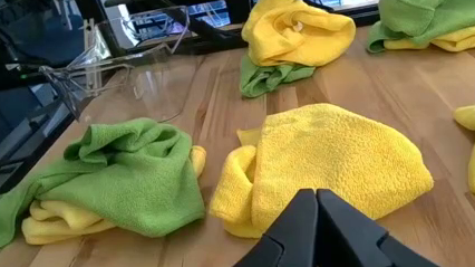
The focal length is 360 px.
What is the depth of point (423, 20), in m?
0.554
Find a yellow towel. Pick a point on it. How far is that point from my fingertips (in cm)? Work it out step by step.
Where the fingertips would meet: at (320, 204), depth ≈ 10.9 cm
Yellow towel: at (293, 34), depth ≈ 55.3 cm
Forward = object depth − fingertip depth = 55.3 − 10.9 = 44.4 cm
Right of the fingertips ≈ 0.3 cm
Down from the fingertips ≈ -18.5 cm
Straight-line distance = √(forward² + right² + down²) = √(44.4² + 0.3² + (-18.5)²) = 48.1 cm
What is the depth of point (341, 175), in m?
0.288
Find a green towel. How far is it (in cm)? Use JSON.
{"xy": [261, 78], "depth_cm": 54.7}
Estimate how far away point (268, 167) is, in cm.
31.9
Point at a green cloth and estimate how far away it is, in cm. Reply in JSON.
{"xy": [452, 0], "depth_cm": 56.4}
